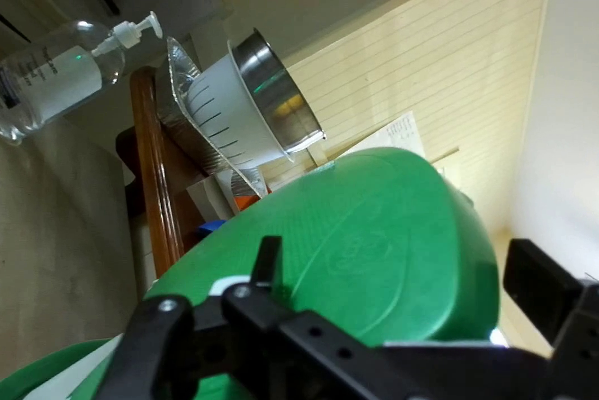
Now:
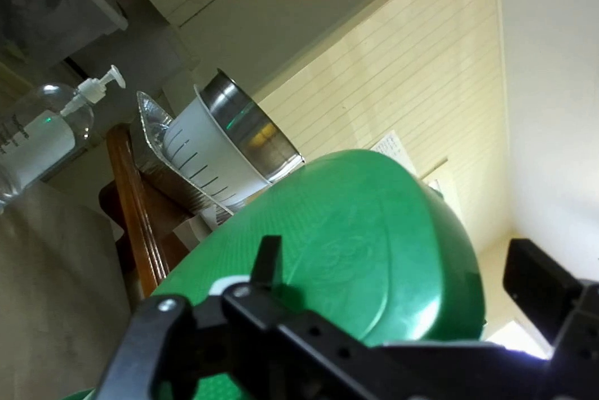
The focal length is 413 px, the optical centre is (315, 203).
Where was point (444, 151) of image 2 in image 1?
[457, 140]
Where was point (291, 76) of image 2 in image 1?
[325, 46]
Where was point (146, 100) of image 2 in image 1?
[175, 47]
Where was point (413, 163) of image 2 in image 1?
[424, 148]
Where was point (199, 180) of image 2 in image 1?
[218, 141]
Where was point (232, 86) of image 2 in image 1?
[266, 49]
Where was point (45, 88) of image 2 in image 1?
[79, 23]
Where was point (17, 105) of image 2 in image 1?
[49, 36]
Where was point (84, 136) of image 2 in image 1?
[113, 81]
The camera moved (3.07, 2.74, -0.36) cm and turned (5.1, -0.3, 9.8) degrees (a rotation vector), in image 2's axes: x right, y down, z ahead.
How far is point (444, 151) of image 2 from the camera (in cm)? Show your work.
In image 1: (457, 140)
Lens distortion: small
Corrected for the turn = (457, 140) rotated by (-5.1, 0.3, -9.8) degrees = (448, 154)
Parallax in x = 448 - 444 = 4 px, too small to triangulate
Depth: about 300.8 cm
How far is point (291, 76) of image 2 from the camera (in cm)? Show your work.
In image 1: (325, 46)
Lens distortion: small
Corrected for the turn = (325, 46) rotated by (-5.1, 0.3, -9.8) degrees = (304, 87)
Parallax in x = 304 - 291 = 13 px
Pixels from centre = 304 - 315 = -11 px
Depth = (focal length * move right - pixels from centre * move ahead) / parallax = (413 * 3.07 - (-11) * (-0.36)) / 13 = (1267.91 - 3.96) / 13 = 1263.95 / 13 = 97.2 cm
